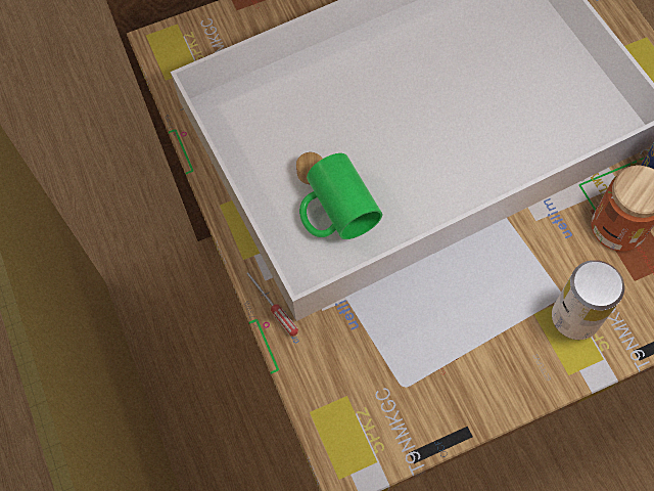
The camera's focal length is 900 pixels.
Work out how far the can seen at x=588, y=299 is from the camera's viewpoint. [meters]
1.08 meters
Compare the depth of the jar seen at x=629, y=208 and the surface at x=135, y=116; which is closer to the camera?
the jar seen at x=629, y=208
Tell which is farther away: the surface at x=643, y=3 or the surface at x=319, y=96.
the surface at x=643, y=3
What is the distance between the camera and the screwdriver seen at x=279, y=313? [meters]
1.20 meters
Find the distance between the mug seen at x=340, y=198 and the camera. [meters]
1.21 meters
